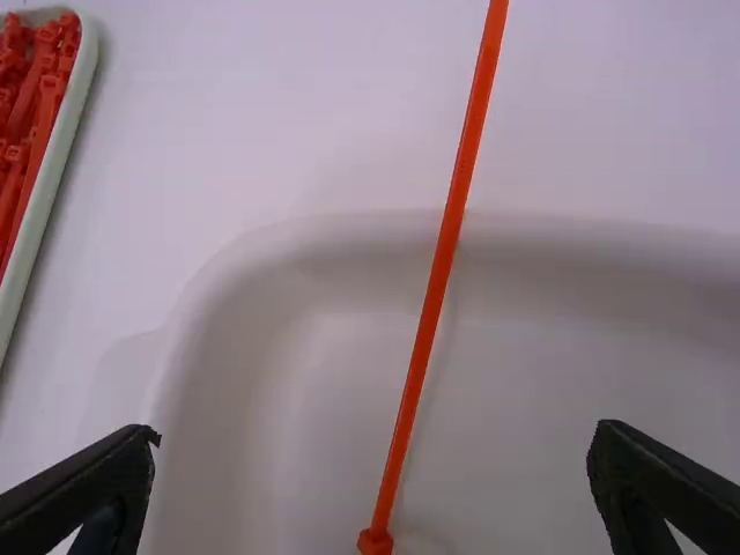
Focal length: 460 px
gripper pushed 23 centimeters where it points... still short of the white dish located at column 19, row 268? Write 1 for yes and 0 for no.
0
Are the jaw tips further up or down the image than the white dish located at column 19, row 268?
down
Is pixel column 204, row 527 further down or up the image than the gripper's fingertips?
down
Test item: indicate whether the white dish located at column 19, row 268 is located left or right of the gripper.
left
